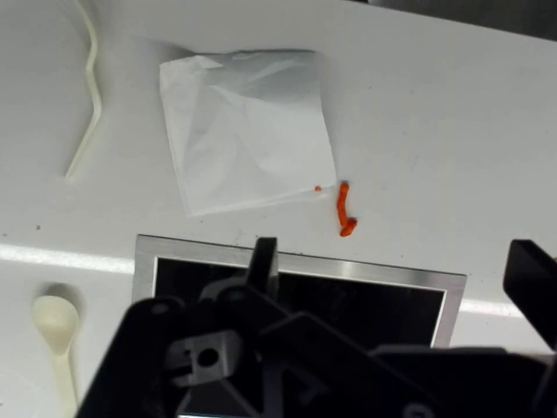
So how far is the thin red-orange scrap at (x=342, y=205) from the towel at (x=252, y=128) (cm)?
Approximately 9.6 centimetres
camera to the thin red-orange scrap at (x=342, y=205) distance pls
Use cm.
Approximately 35.1 centimetres
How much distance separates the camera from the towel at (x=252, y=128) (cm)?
Approximately 33.6 centimetres
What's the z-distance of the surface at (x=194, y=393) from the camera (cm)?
Approximately 40.2 centimetres
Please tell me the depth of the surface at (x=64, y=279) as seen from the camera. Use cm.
Approximately 36.7 centimetres
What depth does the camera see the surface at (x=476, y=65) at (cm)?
Approximately 32.5 centimetres
